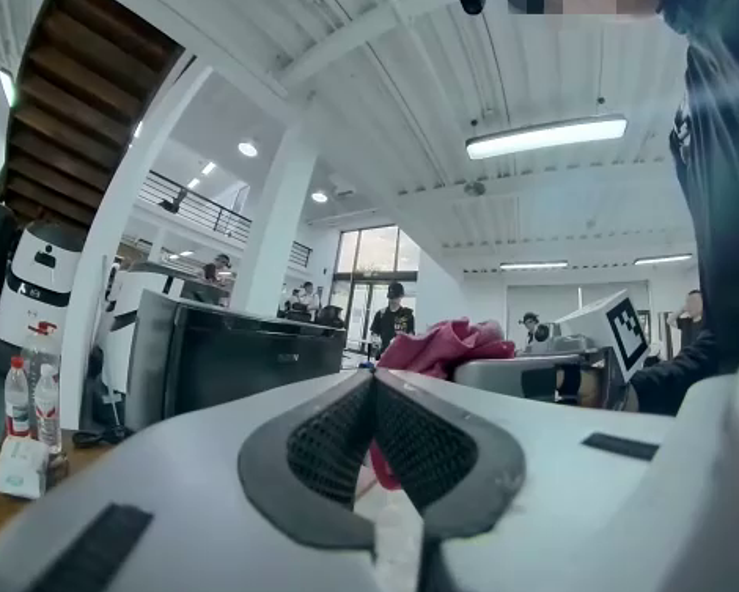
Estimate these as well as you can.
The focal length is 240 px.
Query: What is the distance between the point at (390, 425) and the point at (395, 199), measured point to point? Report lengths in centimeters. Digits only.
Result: 293.7
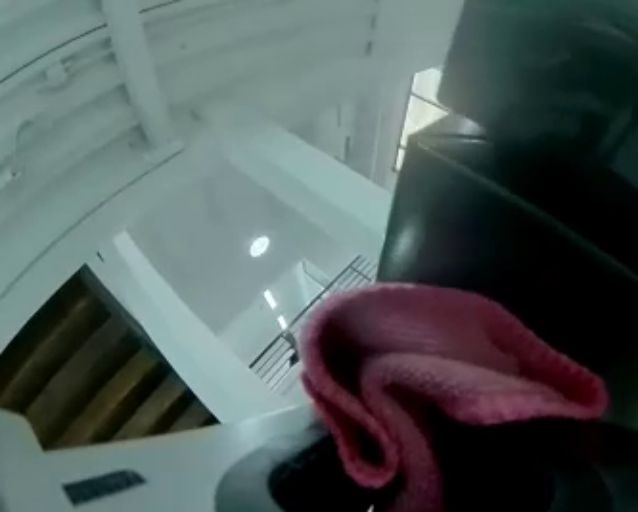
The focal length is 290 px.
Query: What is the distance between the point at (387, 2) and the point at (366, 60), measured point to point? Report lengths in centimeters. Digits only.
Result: 52.6
